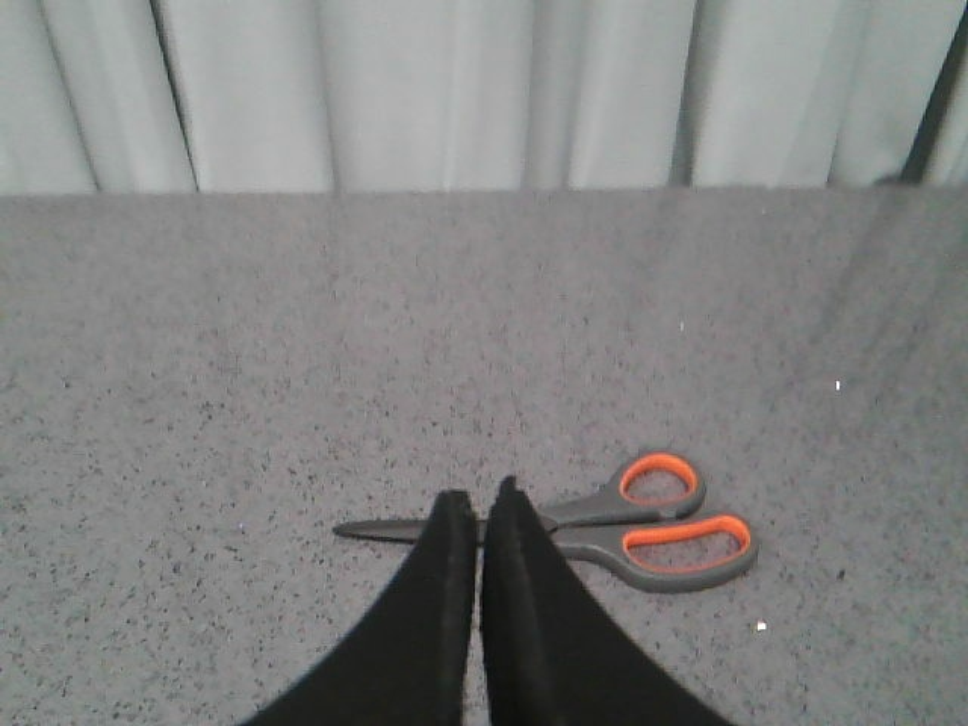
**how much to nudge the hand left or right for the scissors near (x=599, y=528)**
Looks like 58 millimeters right.

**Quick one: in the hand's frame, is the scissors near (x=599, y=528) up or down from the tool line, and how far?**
Move 143 millimeters down.

